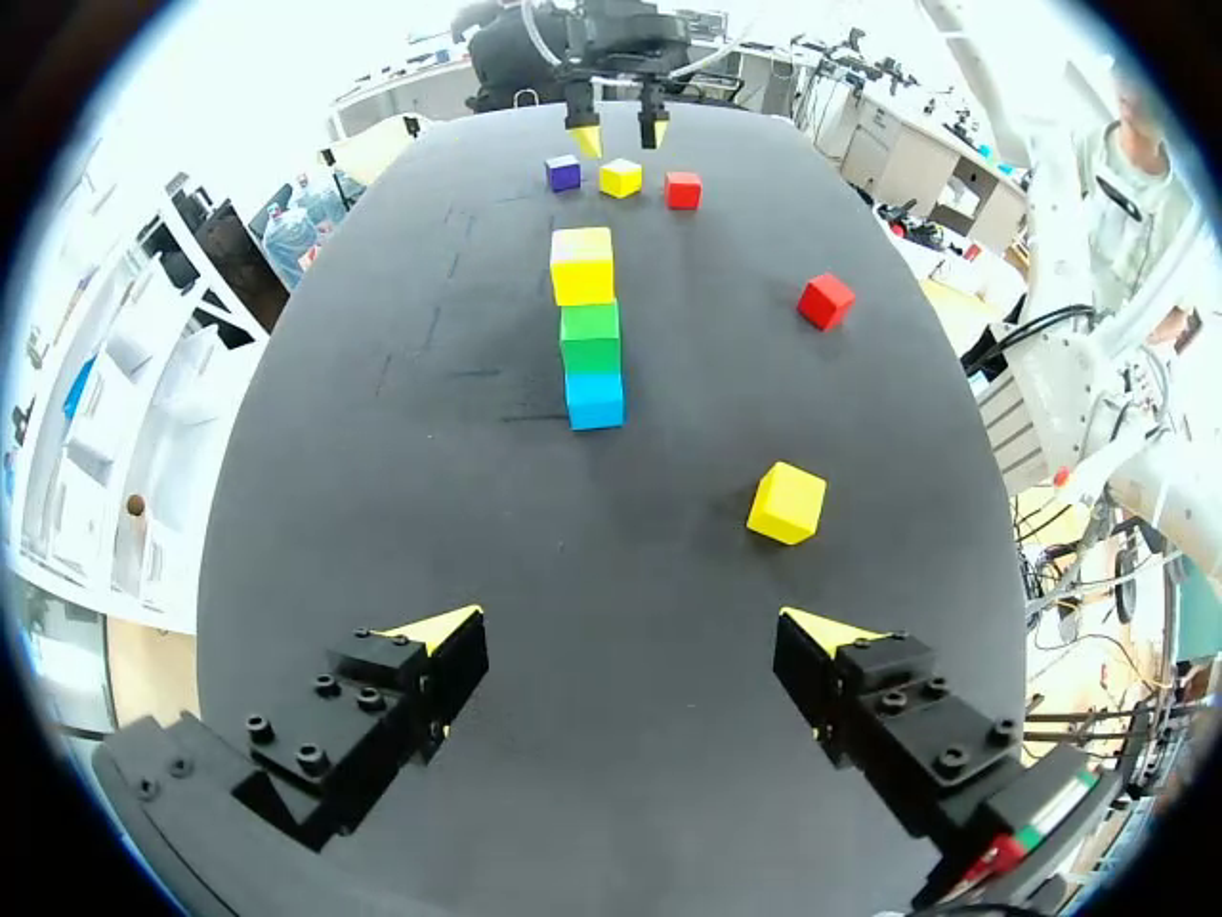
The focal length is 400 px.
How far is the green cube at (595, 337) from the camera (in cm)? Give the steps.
Actual size ≈ 2.9 cm
Opposite edges: (560, 337), (619, 337)
Size in pixels = 619 - 560 = 59 px
Depth = focal length * actual size / size in pixels = 400 * 2.9 / 59 = 19.7 cm
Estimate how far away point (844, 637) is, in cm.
8.0
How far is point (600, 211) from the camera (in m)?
0.33
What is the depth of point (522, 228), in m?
0.32
